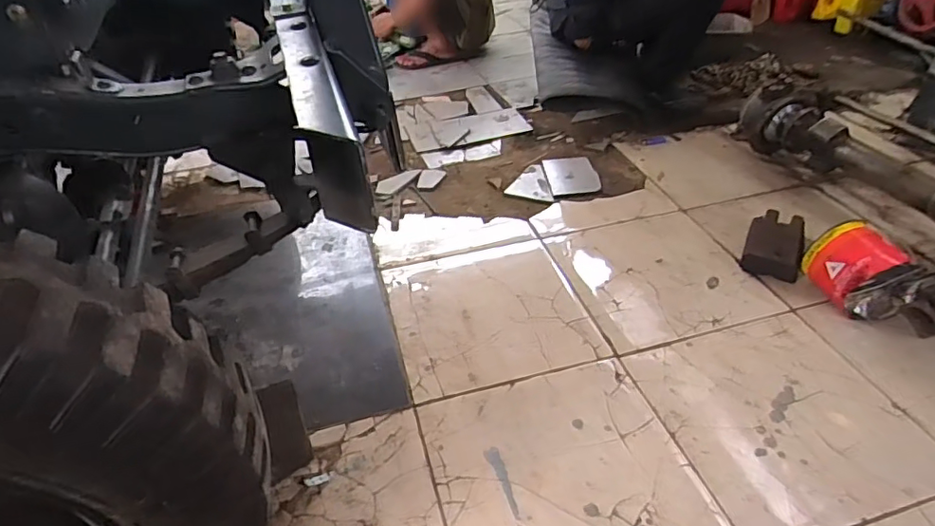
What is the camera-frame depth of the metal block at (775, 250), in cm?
133.1
